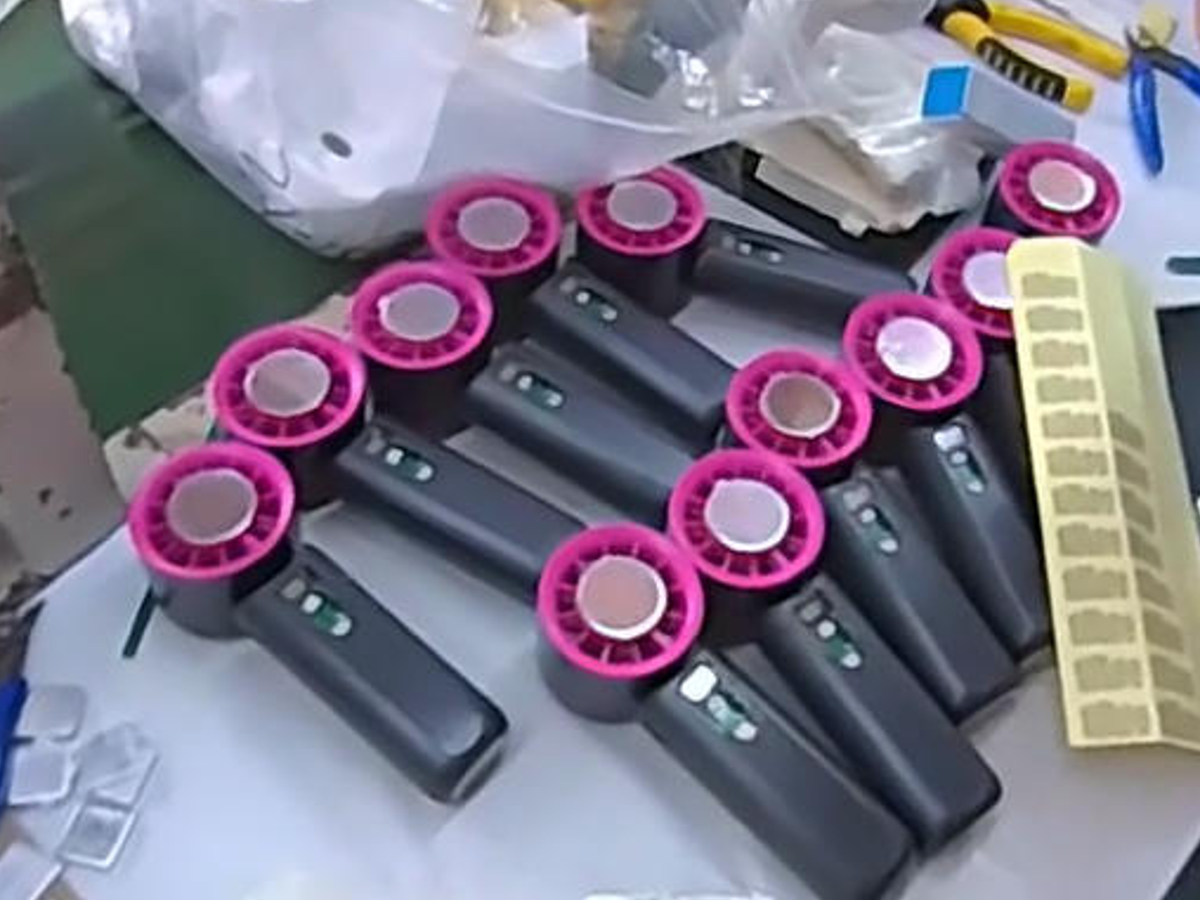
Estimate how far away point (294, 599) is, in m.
0.519
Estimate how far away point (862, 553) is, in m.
0.558
